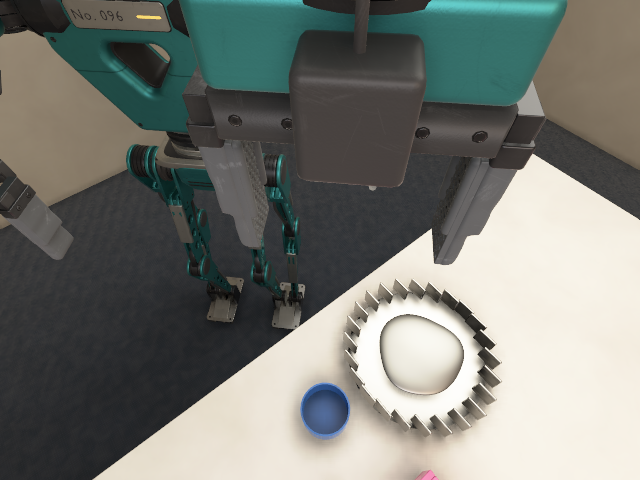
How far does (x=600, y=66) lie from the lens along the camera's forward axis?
1918 mm

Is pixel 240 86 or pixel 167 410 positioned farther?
pixel 167 410

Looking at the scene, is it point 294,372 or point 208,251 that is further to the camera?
point 208,251

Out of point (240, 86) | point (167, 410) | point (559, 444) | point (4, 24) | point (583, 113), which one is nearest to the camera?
point (240, 86)

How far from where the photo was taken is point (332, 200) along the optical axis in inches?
76.55

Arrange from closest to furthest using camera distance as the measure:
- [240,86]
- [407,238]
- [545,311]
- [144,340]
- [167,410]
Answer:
[240,86]
[545,311]
[167,410]
[144,340]
[407,238]

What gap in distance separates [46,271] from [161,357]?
750 mm

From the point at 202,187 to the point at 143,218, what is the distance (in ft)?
3.724

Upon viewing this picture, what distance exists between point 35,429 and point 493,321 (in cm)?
160.1

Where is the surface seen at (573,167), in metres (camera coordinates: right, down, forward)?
(1.392, -0.398, 2.047)

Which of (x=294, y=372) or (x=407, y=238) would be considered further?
(x=407, y=238)

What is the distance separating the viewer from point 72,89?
5.481 ft

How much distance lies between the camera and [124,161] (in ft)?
6.750

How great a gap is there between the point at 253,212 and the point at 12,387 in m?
1.809

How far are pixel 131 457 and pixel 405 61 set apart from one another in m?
0.817

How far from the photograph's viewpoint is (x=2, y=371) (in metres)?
1.478

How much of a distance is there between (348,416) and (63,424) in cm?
126.8

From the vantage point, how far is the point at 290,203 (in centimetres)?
115.3

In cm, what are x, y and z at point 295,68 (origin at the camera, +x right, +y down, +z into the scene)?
(-0.6, -3.9, 8.5)

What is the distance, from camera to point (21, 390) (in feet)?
4.713

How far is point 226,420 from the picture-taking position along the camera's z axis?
707 mm

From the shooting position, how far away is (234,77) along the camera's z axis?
10.9cm

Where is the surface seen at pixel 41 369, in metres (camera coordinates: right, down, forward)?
(-1.105, 0.514, 1.480)
